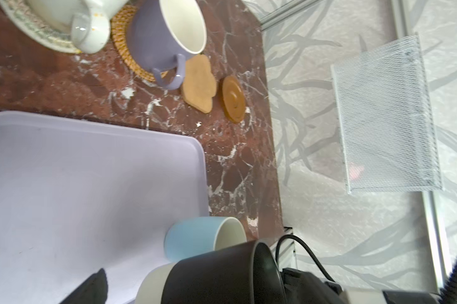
sideways + vertical offset from gripper axis to the tan rattan coaster near 120,21
In centimetres, please.
Answer:
Move 11 centimeters left and 12 centimeters up.
In the wrist cam view, is the lilac mug up or down from where the gripper points, and by how much? In centimetres, please.
Answer:
Target offset 10 centimeters up.
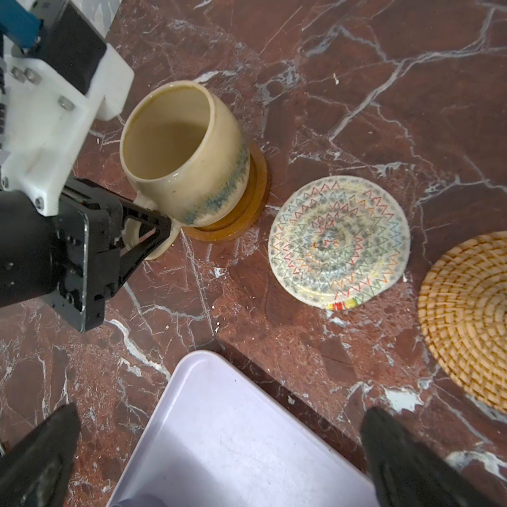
sideways + vertical offset from gripper axis to the beige cup
In centimetres, please.
Answer:
Move 1 centimeter left and 5 centimeters up.
